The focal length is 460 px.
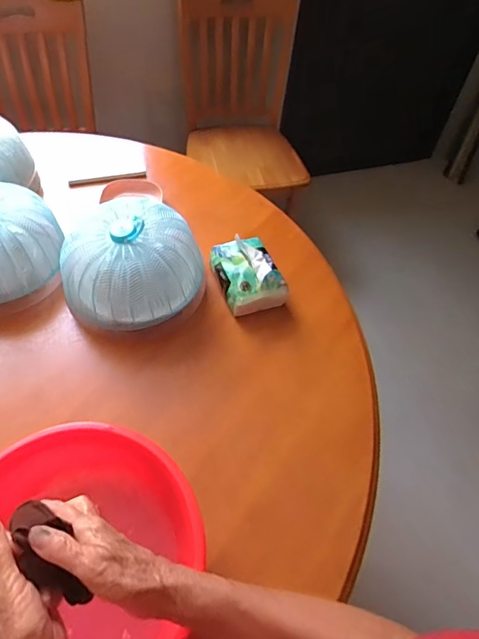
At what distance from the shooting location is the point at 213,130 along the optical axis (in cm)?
168.7

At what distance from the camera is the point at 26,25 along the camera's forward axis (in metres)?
1.296

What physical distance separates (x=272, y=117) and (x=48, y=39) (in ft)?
2.697

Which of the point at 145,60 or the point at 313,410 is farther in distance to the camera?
the point at 145,60

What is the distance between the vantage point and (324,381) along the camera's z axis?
73.9cm

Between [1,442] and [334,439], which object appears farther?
[334,439]

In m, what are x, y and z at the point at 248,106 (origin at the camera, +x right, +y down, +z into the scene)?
(0.034, -0.801, 1.688)

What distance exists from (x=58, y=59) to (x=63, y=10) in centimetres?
14.4

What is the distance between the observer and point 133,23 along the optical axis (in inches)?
62.28

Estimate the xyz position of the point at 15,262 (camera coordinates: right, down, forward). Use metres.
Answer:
(-0.363, -0.093, 0.722)

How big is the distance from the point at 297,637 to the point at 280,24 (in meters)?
1.712

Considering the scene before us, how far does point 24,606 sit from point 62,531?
0.053 m

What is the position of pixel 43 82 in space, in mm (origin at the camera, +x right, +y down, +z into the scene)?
(-639, -772, 1418)

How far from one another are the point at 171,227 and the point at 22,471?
1.366 feet

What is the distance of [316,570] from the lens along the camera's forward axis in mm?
606

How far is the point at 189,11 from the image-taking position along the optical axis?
143.8 centimetres

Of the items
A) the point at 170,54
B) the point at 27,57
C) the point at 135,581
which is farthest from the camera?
the point at 170,54

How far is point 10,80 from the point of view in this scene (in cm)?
138.0

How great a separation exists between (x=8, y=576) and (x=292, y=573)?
0.363m

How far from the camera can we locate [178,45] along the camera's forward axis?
150.7cm

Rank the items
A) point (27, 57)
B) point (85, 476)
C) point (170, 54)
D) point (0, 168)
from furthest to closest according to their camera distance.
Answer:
point (170, 54), point (27, 57), point (0, 168), point (85, 476)

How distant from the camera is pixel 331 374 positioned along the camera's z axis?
74.6cm
